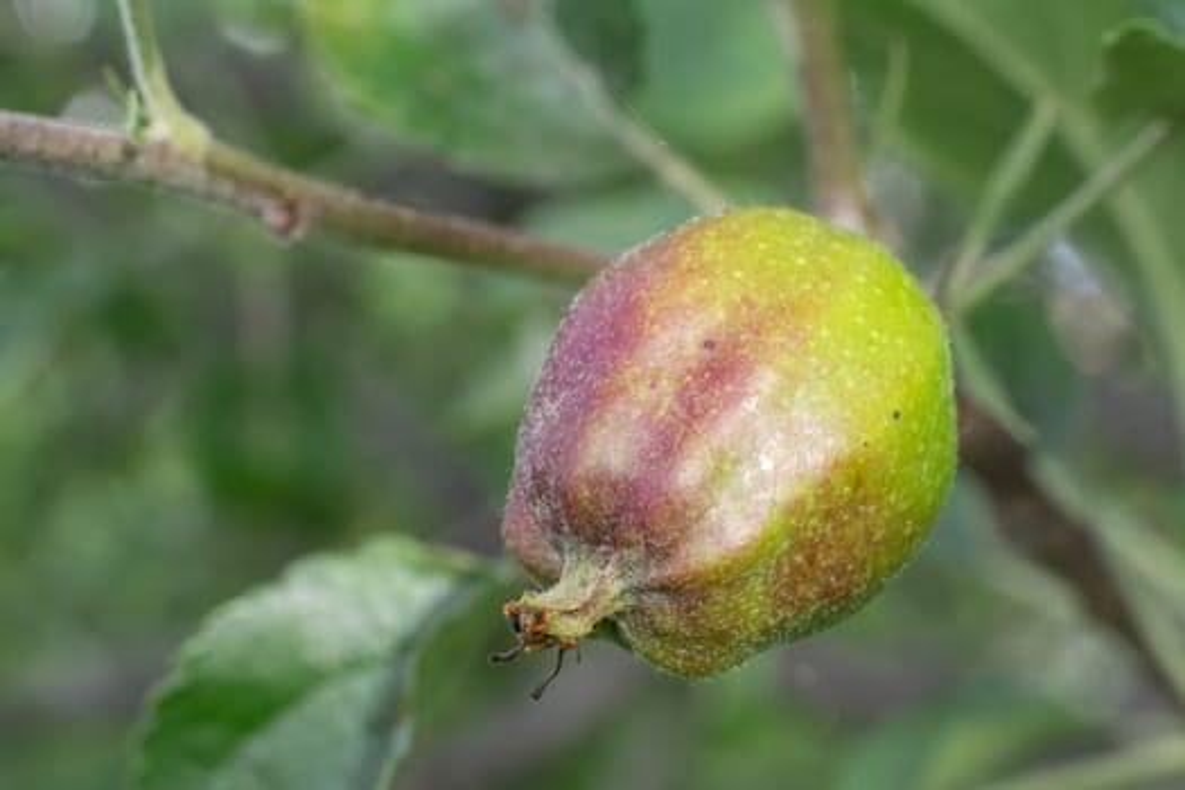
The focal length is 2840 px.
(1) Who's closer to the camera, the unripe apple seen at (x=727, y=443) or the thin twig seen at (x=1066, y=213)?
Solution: unripe apple
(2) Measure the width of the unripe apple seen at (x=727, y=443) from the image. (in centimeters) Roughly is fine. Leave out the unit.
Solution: 4
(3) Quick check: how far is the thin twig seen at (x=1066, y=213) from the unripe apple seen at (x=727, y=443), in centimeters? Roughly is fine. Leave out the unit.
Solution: 6
